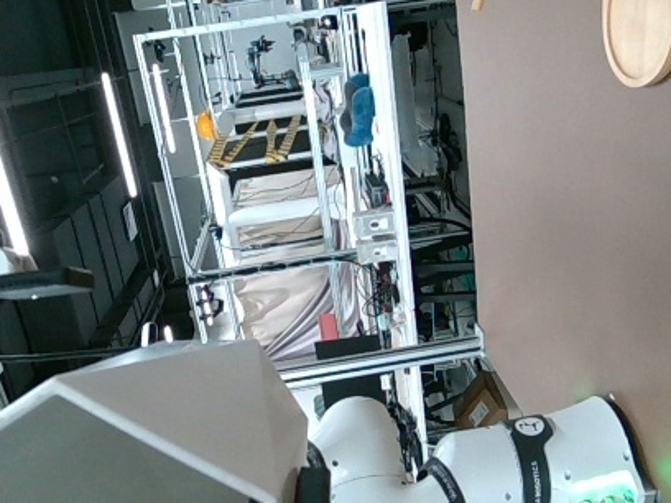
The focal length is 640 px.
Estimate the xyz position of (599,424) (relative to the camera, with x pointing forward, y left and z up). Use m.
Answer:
(0.849, -0.357, -0.235)

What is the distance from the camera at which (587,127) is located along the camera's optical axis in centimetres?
83.5

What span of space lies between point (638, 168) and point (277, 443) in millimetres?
692

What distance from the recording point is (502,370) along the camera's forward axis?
1445 mm

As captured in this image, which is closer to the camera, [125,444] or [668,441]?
[125,444]

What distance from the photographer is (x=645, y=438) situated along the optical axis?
31.37 inches

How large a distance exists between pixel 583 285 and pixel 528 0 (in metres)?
0.438

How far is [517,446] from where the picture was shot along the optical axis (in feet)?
2.812

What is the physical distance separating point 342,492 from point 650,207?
0.543 metres

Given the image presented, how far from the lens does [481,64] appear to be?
49.91 inches

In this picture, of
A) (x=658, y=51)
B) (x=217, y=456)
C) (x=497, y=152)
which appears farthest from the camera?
(x=497, y=152)

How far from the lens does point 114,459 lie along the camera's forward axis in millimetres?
169

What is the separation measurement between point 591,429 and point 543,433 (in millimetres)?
62

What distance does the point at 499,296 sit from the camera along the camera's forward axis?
137.3 centimetres

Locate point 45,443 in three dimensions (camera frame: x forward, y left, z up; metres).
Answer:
(0.149, 0.069, -0.046)

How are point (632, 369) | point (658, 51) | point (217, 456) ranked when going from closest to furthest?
1. point (217, 456)
2. point (658, 51)
3. point (632, 369)

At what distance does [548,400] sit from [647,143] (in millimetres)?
593

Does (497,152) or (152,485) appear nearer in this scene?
(152,485)

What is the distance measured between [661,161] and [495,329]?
81.4cm

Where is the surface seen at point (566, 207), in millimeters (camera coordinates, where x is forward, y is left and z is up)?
(946, -343, 64)

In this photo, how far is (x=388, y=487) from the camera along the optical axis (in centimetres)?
88.2

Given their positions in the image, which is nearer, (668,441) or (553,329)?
(668,441)

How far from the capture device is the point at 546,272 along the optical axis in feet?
3.489
